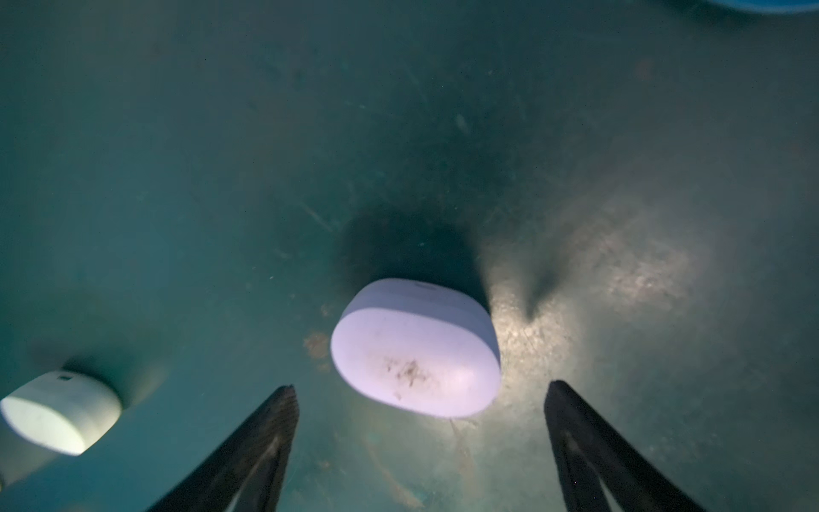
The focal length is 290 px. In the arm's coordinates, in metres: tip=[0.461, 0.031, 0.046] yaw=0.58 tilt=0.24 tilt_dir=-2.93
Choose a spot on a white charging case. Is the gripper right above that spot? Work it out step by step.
White charging case: pixel (413, 344)
Where the gripper would land: (411, 388)
Offset right in the picture ≈ 0.001 m
Offset up in the picture ≈ 0.017 m
Picture right, in the arm's axes = (cos(yaw), sin(yaw)) = (cos(0.58), sin(0.58)) = (0.836, 0.548)
Picture up, in the arm's axes = (-sin(yaw), cos(yaw)) = (-0.548, 0.836)
Move = offset right * picture right + offset up * picture up = 0.001 * (0.836, 0.548) + 0.017 * (-0.548, 0.836) = (-0.008, 0.015) m
New position = tip + move = (0.461, 0.031) + (-0.008, 0.015) = (0.453, 0.046) m
Distance to move = sqrt((-0.008)^2 + 0.015^2) = 0.017 m
Lined up (within 0.02 m)? 0.017 < 0.02, so yes
